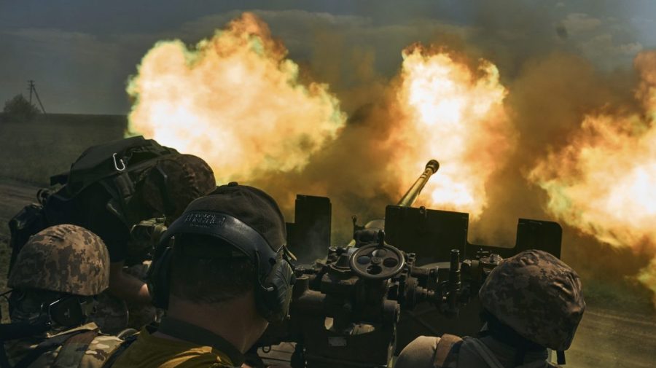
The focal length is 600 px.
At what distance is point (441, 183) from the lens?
1496cm

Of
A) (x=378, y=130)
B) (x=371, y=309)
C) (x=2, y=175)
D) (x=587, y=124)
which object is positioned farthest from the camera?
(x=2, y=175)

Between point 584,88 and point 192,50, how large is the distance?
1193 cm

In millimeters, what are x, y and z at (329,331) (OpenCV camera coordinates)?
(15, 1200, 4871)

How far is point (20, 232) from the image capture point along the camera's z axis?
15.8 feet

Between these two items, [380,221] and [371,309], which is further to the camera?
[380,221]

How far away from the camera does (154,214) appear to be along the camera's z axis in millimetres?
4988

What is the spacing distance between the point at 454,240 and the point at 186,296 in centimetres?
541

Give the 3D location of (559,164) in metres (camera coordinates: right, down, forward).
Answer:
(6.50, -0.55, 16.80)

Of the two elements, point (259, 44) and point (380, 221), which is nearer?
point (380, 221)

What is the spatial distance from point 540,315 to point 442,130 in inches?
570

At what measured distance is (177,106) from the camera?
13672 mm

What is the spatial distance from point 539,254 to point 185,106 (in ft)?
39.2

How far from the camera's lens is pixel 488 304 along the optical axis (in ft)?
9.98

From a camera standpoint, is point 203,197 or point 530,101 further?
point 530,101

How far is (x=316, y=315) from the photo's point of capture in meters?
4.66

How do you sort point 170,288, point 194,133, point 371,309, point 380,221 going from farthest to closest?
1. point 194,133
2. point 380,221
3. point 371,309
4. point 170,288

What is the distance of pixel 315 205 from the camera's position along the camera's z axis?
7.86 meters

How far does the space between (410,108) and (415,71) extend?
162 cm

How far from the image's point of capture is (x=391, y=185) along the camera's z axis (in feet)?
68.2

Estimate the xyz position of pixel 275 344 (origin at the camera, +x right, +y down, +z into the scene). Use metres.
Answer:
(-0.45, 1.40, 5.22)

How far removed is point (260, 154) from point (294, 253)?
10402 millimetres

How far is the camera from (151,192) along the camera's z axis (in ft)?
15.7
